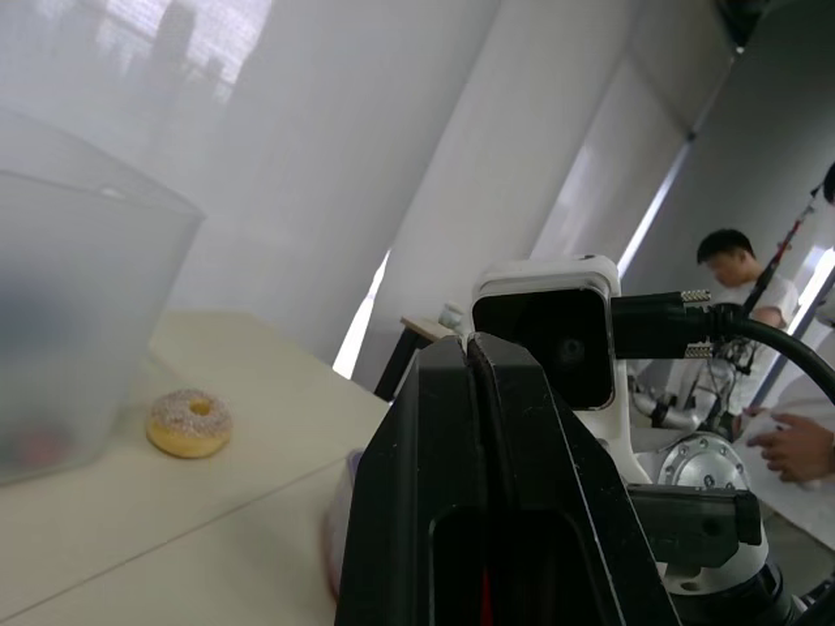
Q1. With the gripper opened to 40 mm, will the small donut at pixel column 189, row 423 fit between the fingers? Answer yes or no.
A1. no

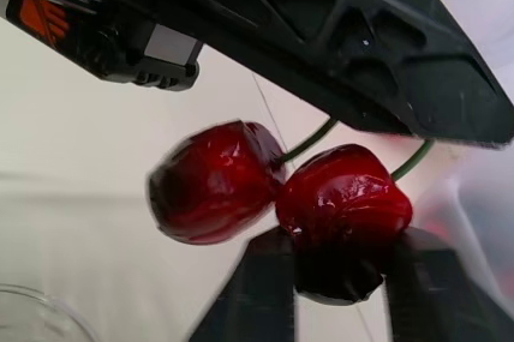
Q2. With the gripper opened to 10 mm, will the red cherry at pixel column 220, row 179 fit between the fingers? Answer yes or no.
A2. no

